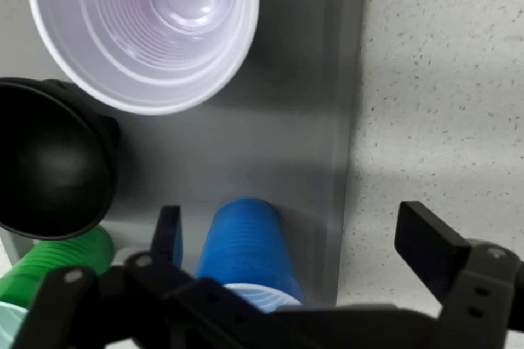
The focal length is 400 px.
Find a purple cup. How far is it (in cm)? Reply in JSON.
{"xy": [145, 44], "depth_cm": 23.1}
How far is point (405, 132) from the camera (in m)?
0.29
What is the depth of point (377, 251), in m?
0.35
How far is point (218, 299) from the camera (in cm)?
8.9
